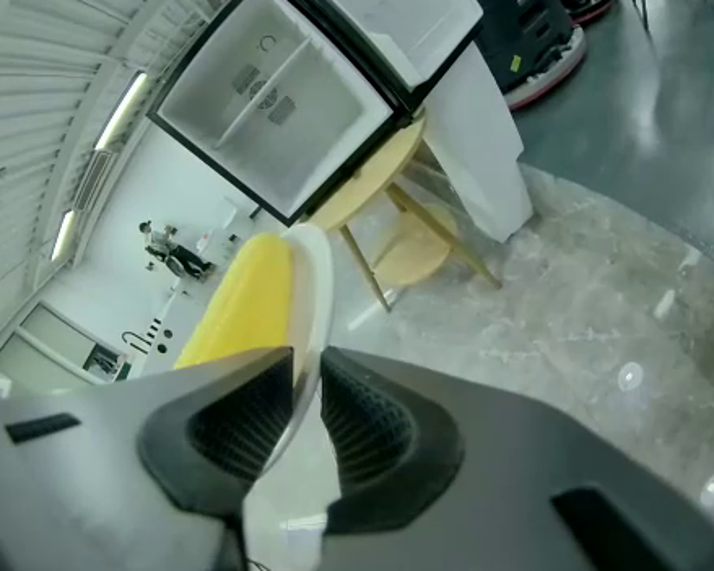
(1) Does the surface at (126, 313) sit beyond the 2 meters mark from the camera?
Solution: yes
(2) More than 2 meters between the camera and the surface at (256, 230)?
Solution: yes
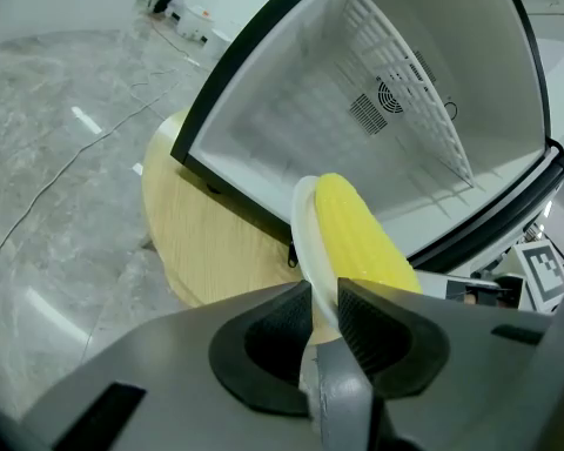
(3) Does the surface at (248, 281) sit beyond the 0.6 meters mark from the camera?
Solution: no
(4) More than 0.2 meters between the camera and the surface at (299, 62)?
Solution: yes
